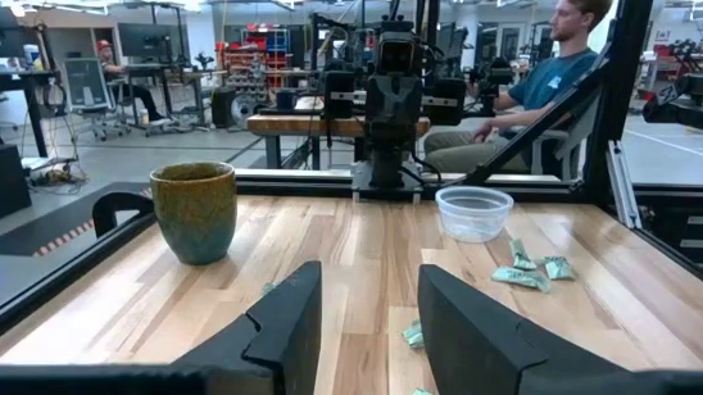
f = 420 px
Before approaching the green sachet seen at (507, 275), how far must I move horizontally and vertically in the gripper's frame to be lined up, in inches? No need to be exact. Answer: 7 inches right and 7 inches down
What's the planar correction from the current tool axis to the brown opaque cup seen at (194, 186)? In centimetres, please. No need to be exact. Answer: 18 centimetres left and 8 centimetres down
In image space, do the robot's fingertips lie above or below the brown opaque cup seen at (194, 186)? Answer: below
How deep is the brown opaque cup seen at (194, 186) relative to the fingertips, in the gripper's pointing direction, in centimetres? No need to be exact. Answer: about 36 centimetres
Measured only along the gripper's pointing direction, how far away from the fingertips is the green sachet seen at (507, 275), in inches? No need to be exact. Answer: about 13 inches
